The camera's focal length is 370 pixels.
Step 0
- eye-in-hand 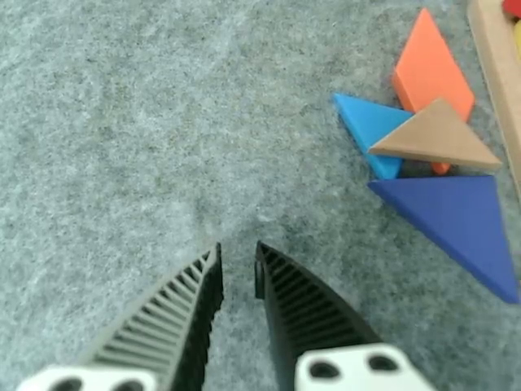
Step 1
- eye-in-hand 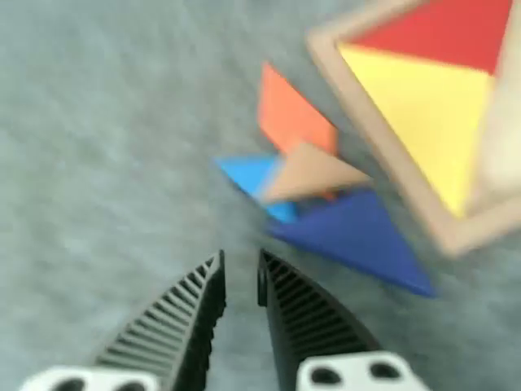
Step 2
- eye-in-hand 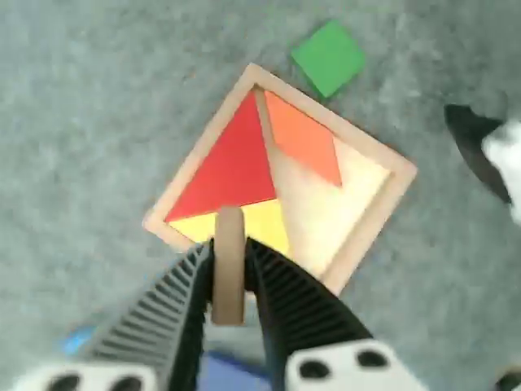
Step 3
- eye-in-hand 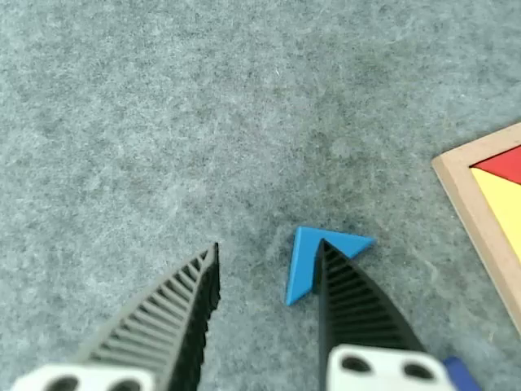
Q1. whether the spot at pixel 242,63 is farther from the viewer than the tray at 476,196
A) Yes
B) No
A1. A) Yes

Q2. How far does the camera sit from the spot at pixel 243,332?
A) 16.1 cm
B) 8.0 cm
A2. A) 16.1 cm

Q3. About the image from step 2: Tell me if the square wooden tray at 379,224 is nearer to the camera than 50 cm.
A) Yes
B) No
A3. A) Yes

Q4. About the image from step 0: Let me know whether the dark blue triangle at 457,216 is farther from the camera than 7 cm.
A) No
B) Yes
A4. B) Yes

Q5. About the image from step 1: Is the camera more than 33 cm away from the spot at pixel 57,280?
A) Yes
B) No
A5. B) No

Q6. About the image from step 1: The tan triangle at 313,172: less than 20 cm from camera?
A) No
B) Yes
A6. B) Yes

